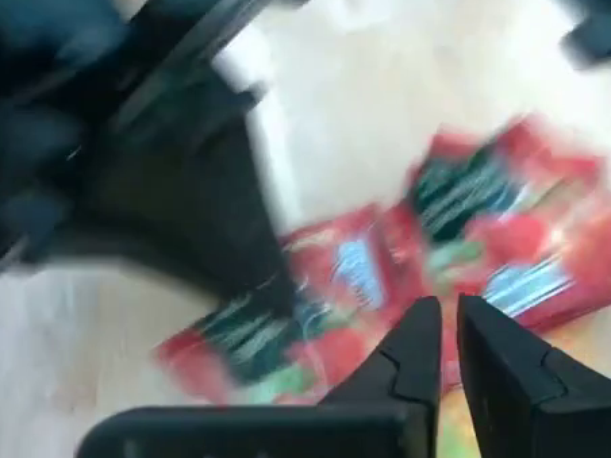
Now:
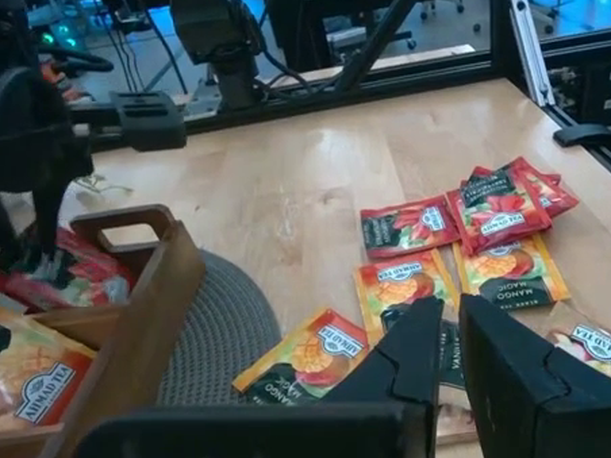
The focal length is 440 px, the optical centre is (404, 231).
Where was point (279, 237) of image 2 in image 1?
[60, 325]
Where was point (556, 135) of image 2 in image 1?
[570, 41]
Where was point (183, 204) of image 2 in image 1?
out of view
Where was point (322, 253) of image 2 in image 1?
[148, 371]
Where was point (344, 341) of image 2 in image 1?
out of view
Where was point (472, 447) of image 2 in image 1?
out of view
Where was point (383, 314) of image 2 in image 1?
out of view
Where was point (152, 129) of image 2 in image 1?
moved
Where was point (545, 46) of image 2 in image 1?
out of view
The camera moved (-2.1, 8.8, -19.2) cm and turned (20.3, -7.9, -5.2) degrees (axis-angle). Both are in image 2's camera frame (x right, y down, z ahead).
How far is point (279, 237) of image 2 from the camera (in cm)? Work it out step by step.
Same point in image 1: (60, 325)
Lens distortion: small
With the camera's turn undone = (60, 325) rotated by (-20.3, 7.9, 5.2) degrees = (98, 457)
Shift in y = 457 - 237 = 220 px
Pixels from centre = 457 - 231 = 226 px
Depth = (focal length × move down - pixels from centre × move ahead) / shift = (440 × 8.8 - 226 × (-19.2)) / 220 = (3872 - (-4339.2)) / 220 = 8211.2 / 220 = 37.3 cm
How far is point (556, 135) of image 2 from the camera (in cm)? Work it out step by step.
Same point in image 1: (570, 41)
Lens distortion: small
With the camera's turn undone = (570, 41) rotated by (-20.3, 7.9, 5.2) degrees = (637, 219)
Shift in y = 219 - 135 = 84 px
Pixels from centre = 219 - 231 = -12 px
Depth = (focal length × move down - pixels from centre × move ahead) / shift = (440 × 8.8 - (-12) × (-19.2)) / 84 = (3872 - 230.4) / 84 = 3641.6 / 84 = 43.4 cm
